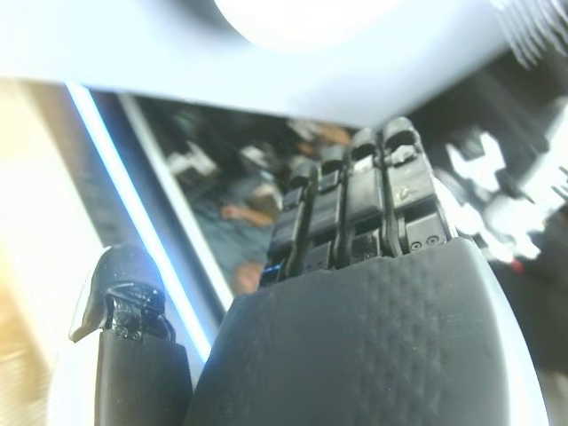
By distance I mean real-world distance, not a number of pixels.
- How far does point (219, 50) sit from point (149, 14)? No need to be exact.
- ~68 millimeters.
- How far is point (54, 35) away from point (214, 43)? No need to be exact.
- ~110 millimeters.
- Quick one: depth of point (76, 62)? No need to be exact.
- ~194 millimeters.
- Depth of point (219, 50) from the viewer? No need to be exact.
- ~250 millimeters.
